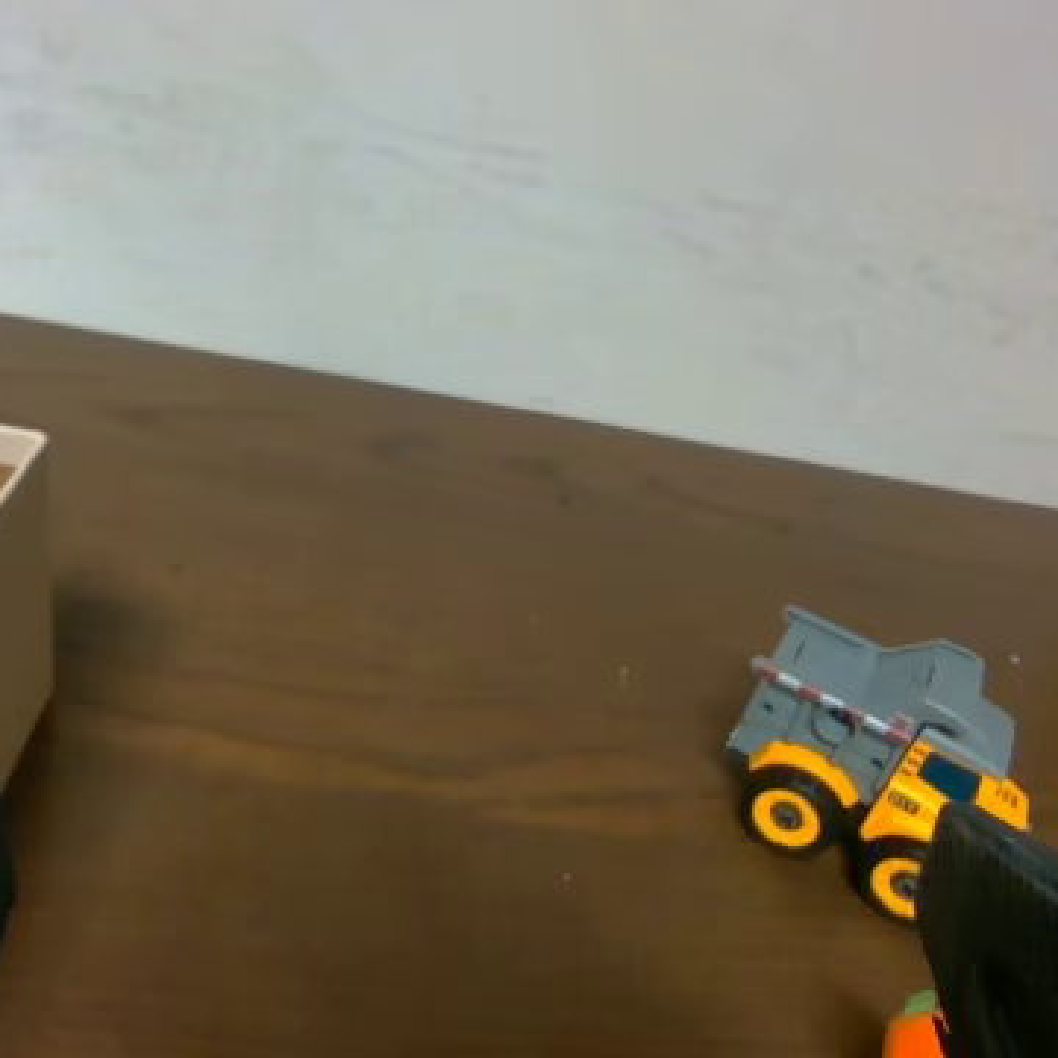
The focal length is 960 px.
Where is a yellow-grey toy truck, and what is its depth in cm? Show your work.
Position in the image: (874, 739)
Endpoints: (831, 845), (949, 642)
Apparent size = sqrt((949 - 831)**2 + (845 - 642)**2) = 235 px
Actual size ~ 8.1 cm
Depth = focal length * actual size / apparent size = 960 * 8.1 / 235 = 33.1 cm
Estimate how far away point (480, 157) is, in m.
0.54
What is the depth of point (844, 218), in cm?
55.3
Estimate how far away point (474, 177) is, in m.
0.54
